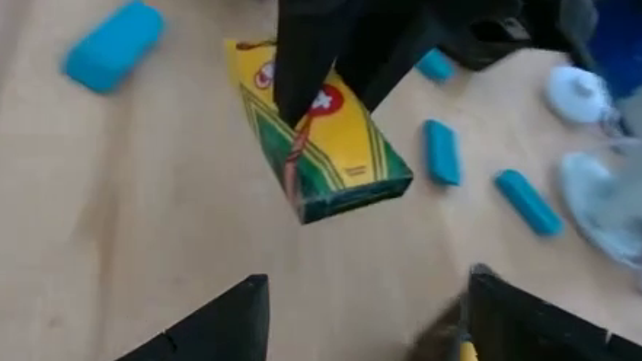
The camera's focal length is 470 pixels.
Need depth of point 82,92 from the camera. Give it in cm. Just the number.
20.9

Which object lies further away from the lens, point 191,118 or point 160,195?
point 191,118

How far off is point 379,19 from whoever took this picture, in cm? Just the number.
17.6

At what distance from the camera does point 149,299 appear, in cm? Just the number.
17.5

